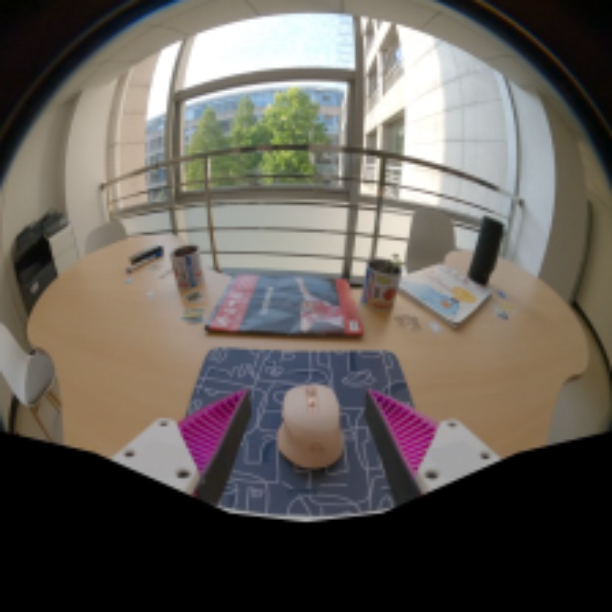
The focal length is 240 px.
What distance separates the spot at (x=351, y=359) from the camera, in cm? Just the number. 36
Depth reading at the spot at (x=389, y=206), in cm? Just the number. 165
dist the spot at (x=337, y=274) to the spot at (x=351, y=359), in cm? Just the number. 169
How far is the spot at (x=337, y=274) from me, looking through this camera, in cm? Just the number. 201
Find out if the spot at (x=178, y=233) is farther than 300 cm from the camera no
